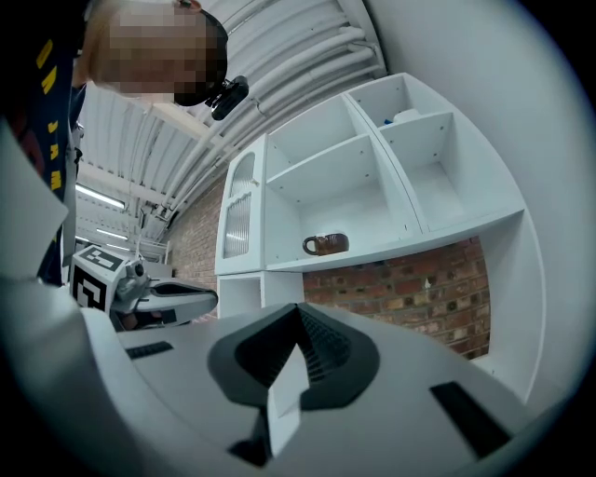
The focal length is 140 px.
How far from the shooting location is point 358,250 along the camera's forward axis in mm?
286

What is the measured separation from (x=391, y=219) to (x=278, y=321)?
1.697 feet

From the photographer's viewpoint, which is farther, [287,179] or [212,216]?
[212,216]

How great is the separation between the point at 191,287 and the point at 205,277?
1.375 m

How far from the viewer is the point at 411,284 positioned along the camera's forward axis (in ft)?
1.427

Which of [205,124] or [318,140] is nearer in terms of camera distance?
[318,140]

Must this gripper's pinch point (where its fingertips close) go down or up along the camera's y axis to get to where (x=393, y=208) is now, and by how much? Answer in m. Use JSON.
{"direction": "up", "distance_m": 0.130}

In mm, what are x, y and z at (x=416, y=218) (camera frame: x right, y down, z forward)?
(234, -30, 231)

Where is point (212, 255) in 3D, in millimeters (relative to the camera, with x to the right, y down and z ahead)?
(-825, 213, 1225)

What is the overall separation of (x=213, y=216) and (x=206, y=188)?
814 millimetres

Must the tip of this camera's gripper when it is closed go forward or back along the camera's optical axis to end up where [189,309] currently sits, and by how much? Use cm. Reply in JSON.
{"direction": "forward", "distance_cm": 2.6}

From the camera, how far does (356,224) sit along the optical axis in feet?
1.744

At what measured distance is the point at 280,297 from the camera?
0.432 meters

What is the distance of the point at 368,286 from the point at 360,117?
0.617 metres

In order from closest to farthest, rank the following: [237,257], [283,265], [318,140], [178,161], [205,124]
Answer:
[283,265] < [237,257] < [318,140] < [205,124] < [178,161]

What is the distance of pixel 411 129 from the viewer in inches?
11.46

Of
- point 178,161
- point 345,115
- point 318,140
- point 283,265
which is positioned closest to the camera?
point 283,265

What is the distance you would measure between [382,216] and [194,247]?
197.6cm

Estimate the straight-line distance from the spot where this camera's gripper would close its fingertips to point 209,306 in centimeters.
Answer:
12.4

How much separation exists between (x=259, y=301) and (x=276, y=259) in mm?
367

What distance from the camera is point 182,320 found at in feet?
0.406

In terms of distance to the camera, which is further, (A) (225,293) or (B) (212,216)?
(B) (212,216)

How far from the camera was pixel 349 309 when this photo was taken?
0.532 metres

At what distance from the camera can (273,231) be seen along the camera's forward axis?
48.4 centimetres

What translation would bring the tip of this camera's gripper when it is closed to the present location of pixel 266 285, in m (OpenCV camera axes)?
(-0.087, 0.101, 0.291)

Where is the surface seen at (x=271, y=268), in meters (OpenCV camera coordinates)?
(-0.079, 0.102, 0.396)

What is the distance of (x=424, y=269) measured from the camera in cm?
42.1
